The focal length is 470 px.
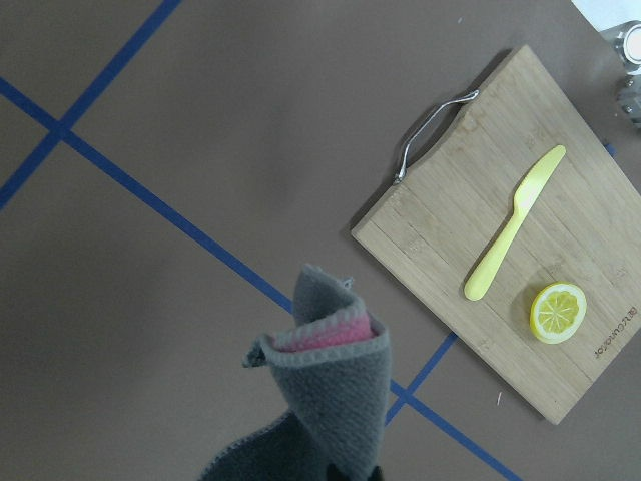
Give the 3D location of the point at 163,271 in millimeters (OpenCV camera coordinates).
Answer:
(-135, 24, 401)

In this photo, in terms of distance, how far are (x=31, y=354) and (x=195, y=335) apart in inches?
5.22

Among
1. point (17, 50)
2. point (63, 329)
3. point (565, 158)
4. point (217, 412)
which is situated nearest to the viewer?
point (17, 50)

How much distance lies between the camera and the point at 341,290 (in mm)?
183

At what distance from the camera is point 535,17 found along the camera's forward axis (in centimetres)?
44.4

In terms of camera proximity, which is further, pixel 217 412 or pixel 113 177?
pixel 217 412

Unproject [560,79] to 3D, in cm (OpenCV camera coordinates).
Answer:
(23.7, -16.2, 46.1)

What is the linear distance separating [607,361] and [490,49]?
0.36m

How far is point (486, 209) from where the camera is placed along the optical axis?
45.1 cm

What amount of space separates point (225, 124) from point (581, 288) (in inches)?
15.70

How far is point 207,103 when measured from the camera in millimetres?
386

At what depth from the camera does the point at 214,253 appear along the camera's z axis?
0.41 meters

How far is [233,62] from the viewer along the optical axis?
0.39 meters

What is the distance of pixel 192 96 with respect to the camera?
0.38 meters

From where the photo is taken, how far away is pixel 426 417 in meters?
0.49

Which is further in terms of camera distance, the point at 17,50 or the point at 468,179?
the point at 468,179

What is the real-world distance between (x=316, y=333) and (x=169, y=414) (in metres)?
0.33

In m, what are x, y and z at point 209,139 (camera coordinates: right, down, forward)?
(-0.093, -0.087, 0.391)

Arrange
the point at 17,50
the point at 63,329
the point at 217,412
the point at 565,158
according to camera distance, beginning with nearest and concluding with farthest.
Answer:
the point at 17,50
the point at 63,329
the point at 217,412
the point at 565,158

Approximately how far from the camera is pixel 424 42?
0.42 m

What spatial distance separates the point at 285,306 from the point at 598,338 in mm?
350

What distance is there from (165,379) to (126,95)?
24.4 cm
